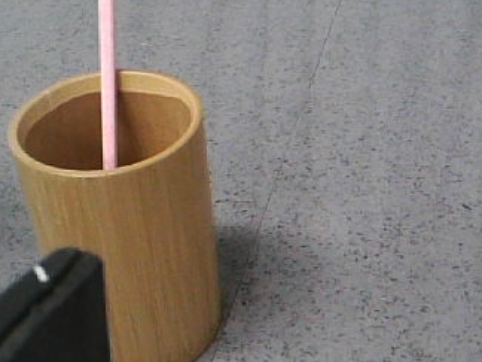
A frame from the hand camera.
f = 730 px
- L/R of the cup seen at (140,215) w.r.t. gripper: left
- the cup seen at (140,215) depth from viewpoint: 30.3 centimetres
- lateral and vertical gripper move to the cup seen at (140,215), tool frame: left by 7.1 centimetres; down by 8.2 centimetres
